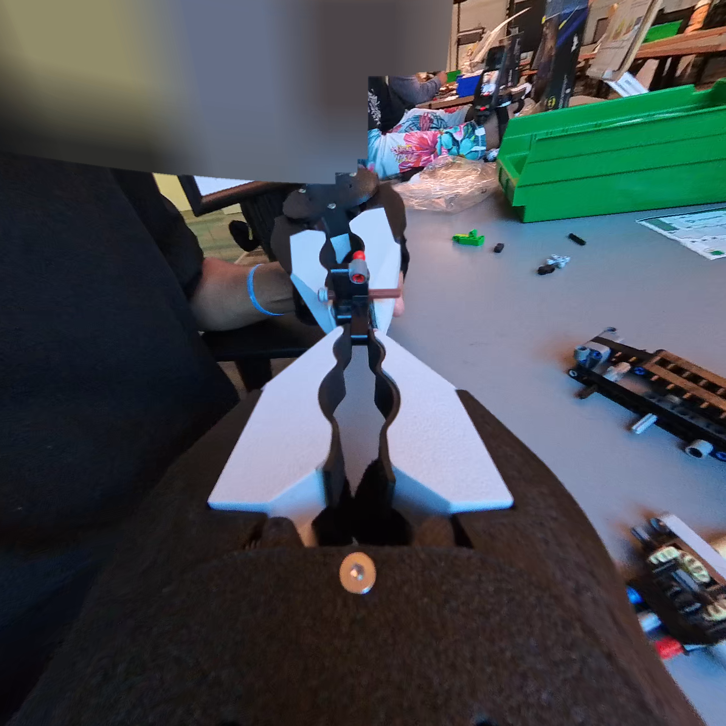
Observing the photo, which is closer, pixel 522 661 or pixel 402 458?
pixel 522 661

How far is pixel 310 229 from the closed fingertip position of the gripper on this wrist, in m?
0.10

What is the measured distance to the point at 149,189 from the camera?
30.8 cm

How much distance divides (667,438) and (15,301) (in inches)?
14.86

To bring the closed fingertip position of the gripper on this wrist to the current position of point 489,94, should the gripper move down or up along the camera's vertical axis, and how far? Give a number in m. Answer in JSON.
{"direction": "up", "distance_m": 0.660}

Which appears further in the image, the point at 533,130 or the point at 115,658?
the point at 533,130

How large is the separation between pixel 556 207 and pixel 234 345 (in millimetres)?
468

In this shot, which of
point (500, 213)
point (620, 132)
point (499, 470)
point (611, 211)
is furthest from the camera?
point (500, 213)

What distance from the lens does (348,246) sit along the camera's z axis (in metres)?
0.23

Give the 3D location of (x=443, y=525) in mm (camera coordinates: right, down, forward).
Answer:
(16, 32, 59)

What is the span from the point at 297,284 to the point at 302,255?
0.02m

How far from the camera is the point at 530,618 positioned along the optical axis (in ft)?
0.15

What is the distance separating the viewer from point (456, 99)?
86.74 inches

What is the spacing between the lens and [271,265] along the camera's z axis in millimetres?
358

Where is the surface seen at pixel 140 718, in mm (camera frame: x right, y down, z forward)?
(-27, 43, 37)

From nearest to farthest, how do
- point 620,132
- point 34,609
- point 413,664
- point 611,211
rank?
point 413,664
point 34,609
point 620,132
point 611,211

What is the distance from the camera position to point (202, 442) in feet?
0.26

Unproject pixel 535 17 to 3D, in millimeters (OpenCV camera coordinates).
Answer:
(1308, -2618, 2309)

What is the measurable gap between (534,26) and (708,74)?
3.46 meters

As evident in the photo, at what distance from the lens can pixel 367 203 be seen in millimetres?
208

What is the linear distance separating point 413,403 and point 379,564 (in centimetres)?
4.6

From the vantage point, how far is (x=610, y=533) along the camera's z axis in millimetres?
147

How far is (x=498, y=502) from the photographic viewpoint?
64mm

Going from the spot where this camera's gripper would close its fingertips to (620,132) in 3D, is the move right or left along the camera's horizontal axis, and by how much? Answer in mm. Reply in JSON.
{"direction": "right", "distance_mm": 289}

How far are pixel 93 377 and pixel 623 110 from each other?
29.74 inches

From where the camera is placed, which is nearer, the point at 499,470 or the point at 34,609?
the point at 499,470

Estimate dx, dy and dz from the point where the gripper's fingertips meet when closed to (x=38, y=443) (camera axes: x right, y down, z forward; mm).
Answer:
(-181, 60, 19)
